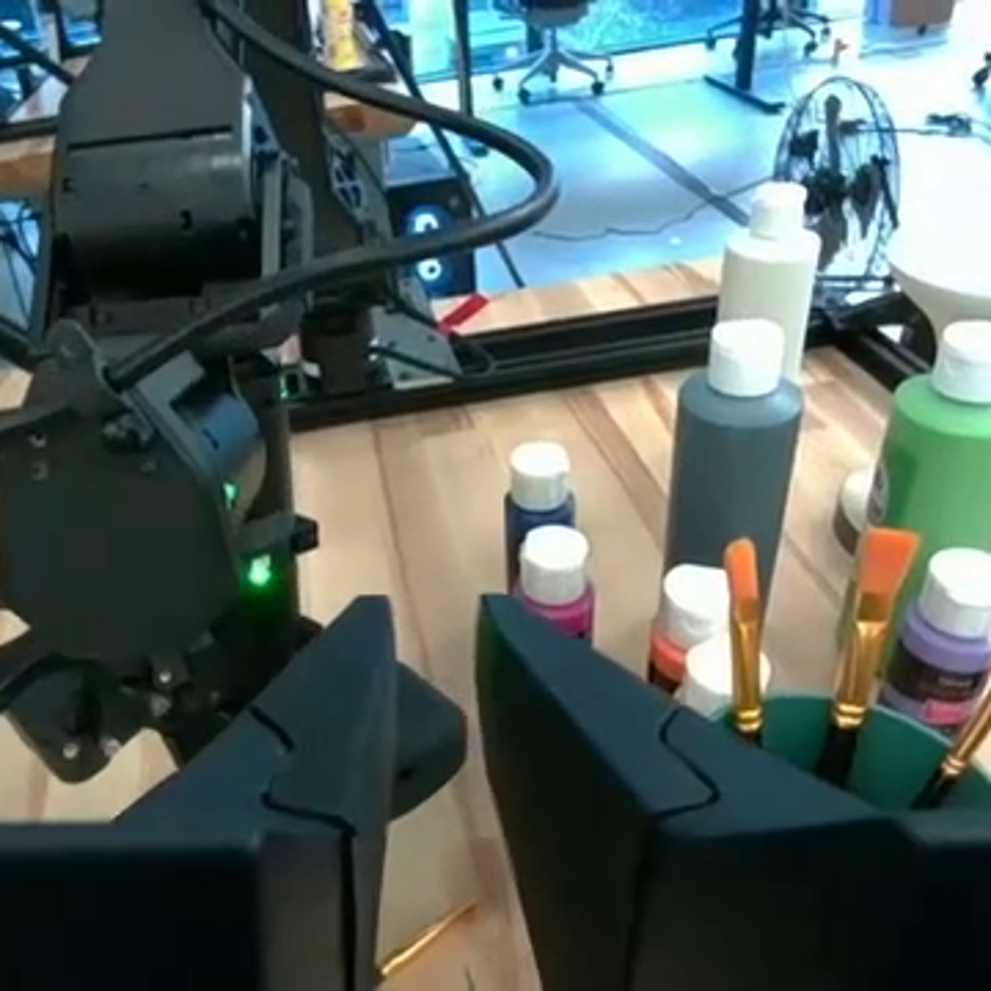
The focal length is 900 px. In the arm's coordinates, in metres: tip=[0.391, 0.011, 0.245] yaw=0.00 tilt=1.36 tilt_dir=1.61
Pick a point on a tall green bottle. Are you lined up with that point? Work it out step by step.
Tall green bottle: pixel (962, 428)
Where the gripper would land if it went straight down: below the image
Offset right in the image: about 0.196 m
Offset up in the image: about 0.212 m
Image right, in the arm's axes = (cos(yaw), sin(yaw)) = (cos(0.00), sin(0.00)) = (1.000, 0.000)
Image up, in the arm's axes = (-sin(yaw), cos(yaw)) = (0.000, 1.000)
Move = offset right * image right + offset up * image up = 0.196 * (1.000, 0.000) + 0.212 * (0.000, 1.000) = (0.196, 0.212) m
Goal = tip + move = (0.391, 0.011) + (0.196, 0.212) = (0.587, 0.223) m
Length of the move = sqrt(0.196^2 + 0.212^2) = 0.289 m
Lined up (within 0.02 m)? 0.289 >= 0.02, so no
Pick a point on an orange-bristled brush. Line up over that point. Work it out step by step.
Orange-bristled brush: pixel (747, 697)
Where the gripper would land if it went straight down: below the image
Offset right in the image: about 0.080 m
Offset up in the image: about 0.106 m
Image right, in the arm's axes = (cos(yaw), sin(yaw)) = (cos(0.00), sin(0.00)) = (1.000, 0.000)
Image up, in the arm's axes = (-sin(yaw), cos(yaw)) = (0.000, 1.000)
Move = offset right * image right + offset up * image up = 0.080 * (1.000, 0.000) + 0.106 * (0.000, 1.000) = (0.080, 0.106) m
Goal = tip + move = (0.391, 0.011) + (0.080, 0.106) = (0.471, 0.117) m
Length of the move = sqrt(0.080^2 + 0.106^2) = 0.133 m
Lined up before the move (within 0.02 m)? 0.133 >= 0.02, so no
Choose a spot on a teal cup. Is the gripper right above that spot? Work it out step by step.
Teal cup: pixel (901, 747)
Where the gripper would land if it went straight down: below the image
Offset right in the image: about 0.119 m
Offset up in the image: about 0.091 m
Image right, in the arm's axes = (cos(yaw), sin(yaw)) = (cos(0.00), sin(0.00)) = (1.000, 0.000)
Image up, in the arm's axes = (-sin(yaw), cos(yaw)) = (0.000, 1.000)
Move = offset right * image right + offset up * image up = 0.119 * (1.000, 0.000) + 0.091 * (0.000, 1.000) = (0.119, 0.091) m
Goal = tip + move = (0.391, 0.011) + (0.119, 0.091) = (0.510, 0.102) m
Length of the move = sqrt(0.119^2 + 0.091^2) = 0.150 m
Lined up (within 0.02 m)? 0.150 >= 0.02, so no
